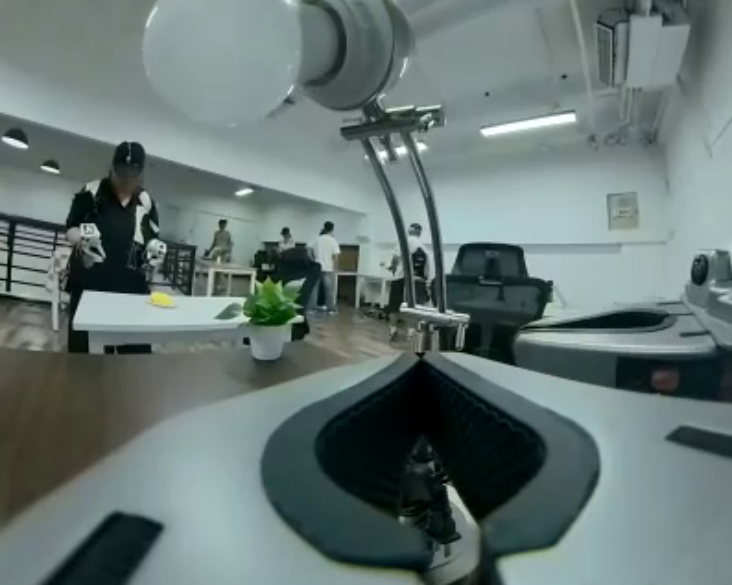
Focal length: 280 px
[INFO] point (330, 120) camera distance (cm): 409
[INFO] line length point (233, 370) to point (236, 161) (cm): 421
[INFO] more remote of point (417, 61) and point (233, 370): point (417, 61)
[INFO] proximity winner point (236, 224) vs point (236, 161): point (236, 161)
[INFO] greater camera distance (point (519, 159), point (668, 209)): point (519, 159)
